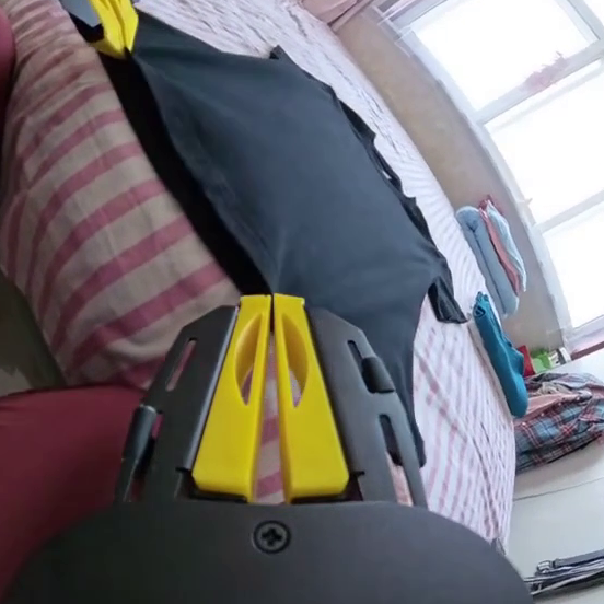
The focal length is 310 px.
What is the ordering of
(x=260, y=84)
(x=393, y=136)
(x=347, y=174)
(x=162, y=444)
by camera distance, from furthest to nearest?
(x=393, y=136) → (x=347, y=174) → (x=260, y=84) → (x=162, y=444)

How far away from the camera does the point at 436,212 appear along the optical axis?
120.3 cm

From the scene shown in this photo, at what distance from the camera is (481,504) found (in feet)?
1.464

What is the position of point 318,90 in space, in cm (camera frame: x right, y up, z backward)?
(5.1, 52.2, -65.8)

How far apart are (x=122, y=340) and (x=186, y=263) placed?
80mm

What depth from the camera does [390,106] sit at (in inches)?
80.12

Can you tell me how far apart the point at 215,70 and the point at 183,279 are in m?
0.317

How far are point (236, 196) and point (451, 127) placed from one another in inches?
92.37

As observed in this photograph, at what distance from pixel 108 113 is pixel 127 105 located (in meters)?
0.018

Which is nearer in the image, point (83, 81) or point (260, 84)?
point (83, 81)

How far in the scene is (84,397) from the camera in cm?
15.1

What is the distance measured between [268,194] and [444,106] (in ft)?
7.621

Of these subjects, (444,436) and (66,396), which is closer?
(66,396)

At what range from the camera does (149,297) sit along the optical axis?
0.202 metres

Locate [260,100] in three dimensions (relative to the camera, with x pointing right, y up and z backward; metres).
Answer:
(-0.054, 0.292, -0.387)

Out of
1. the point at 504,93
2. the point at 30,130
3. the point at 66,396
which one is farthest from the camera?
the point at 504,93

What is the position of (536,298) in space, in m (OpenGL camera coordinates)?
(1.863, 0.027, -2.048)

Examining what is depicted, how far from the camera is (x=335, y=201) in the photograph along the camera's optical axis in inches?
16.85

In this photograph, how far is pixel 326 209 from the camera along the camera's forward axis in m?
0.393

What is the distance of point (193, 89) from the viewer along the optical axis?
0.860 ft

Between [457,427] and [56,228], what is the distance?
24.18 inches

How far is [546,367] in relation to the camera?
1936 millimetres

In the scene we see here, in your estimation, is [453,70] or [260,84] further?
[453,70]
